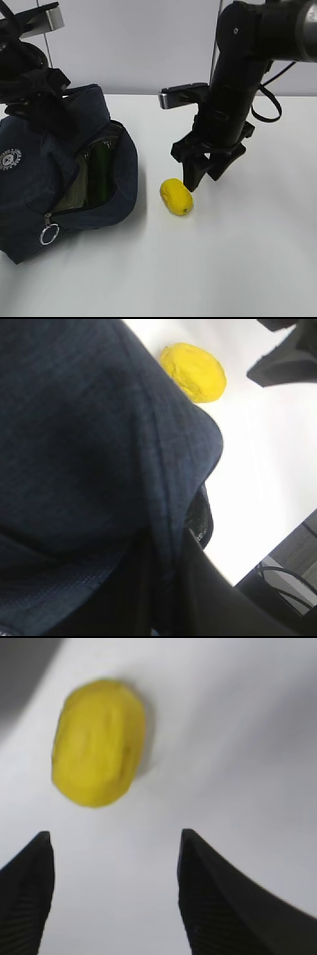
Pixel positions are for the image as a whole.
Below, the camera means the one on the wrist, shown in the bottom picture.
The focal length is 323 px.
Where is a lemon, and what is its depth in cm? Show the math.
Location: (98, 742)
Endpoints: (55, 733), (143, 752)
Apparent size = sqrt((143 - 55)^2 + (752 - 733)^2) = 90 px
Actual size ≈ 5.0 cm
Distance = focal length * actual size / apparent size = 323 * 5.0 / 90 = 17.9 cm
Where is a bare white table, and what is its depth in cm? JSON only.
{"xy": [246, 757], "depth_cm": 19.1}
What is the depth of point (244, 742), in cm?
18.9
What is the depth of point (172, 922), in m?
0.24
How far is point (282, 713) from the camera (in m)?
0.18
